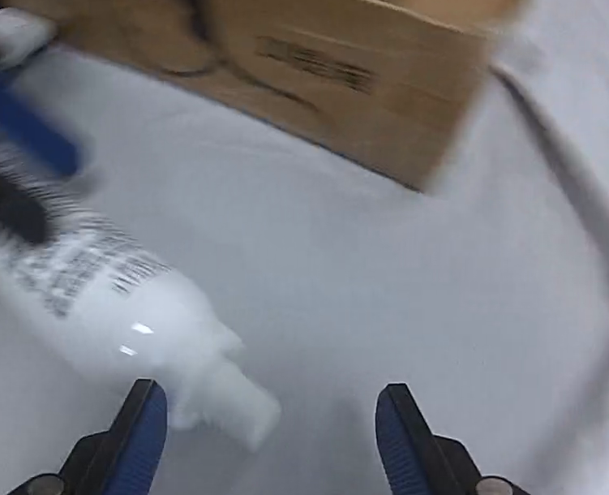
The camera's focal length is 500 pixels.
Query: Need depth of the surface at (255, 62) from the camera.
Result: 20.3 centimeters.
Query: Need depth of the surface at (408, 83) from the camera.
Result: 17.3 centimeters.
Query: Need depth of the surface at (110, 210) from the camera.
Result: 21.0 centimeters.
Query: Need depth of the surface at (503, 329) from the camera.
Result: 18.5 centimeters.
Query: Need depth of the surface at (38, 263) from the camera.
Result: 13.4 centimeters.
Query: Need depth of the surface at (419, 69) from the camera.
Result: 16.4 centimeters.
